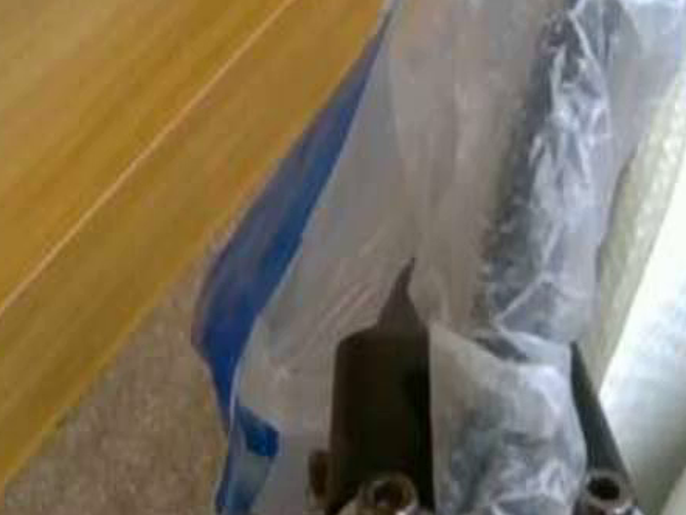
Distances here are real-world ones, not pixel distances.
A straight line from the spot at pixel (75,58) to the spot at pixel (14,24) would be 3 cm long.
The spot at pixel (48,458) lies at a distance from the spot at pixel (59,14) of about 17 cm.
Comparing how far the spot at pixel (503,298) and the spot at pixel (75,58) are from the camera, the nearer is the spot at pixel (503,298).
The spot at pixel (59,14) sits deeper in the scene than the spot at pixel (342,160), by 22 cm.
In this image, the depth of the spot at pixel (14,24) is roughly 38 cm.
From the viewpoint of this photo, the spot at pixel (213,11) is 40 cm away.
